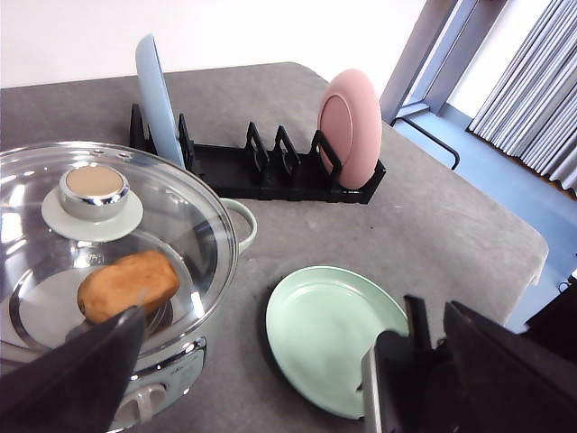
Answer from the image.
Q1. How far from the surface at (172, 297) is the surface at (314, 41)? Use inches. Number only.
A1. 39.5

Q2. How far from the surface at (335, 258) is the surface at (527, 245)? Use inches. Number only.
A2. 18.2

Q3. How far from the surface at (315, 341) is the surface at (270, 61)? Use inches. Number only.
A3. 33.2

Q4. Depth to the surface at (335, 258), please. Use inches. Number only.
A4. 24.7

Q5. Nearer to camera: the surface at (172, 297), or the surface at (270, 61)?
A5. surface at (172, 297)

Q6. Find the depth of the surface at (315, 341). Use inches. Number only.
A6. 19.7

